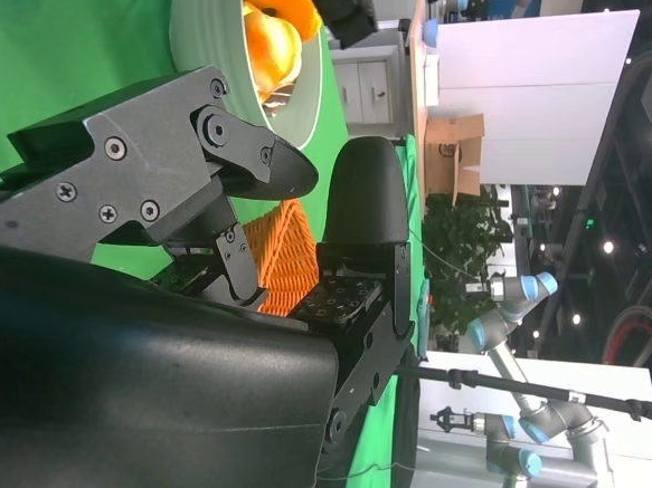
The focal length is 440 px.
[request] Is point 9,5 less than 0.6m away from where the picture was taken?
[reply] yes
[request] How much farther from the viewer is point 596,442 than point 195,480, in m? Tell me briefly.
[reply] That's about 1.41m.
[request] depth check: point 11,479 beyond point 535,92?
[reply] no
